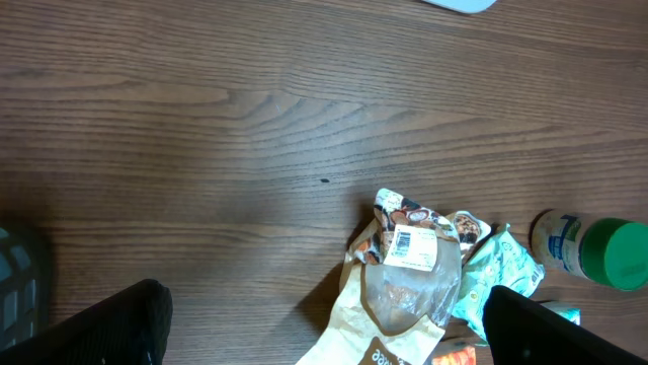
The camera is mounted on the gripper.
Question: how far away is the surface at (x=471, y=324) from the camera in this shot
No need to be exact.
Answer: ~0.33 m.

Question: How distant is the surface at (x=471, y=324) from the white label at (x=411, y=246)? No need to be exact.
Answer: ~0.12 m.

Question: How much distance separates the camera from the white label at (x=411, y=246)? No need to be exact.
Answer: ~0.29 m.

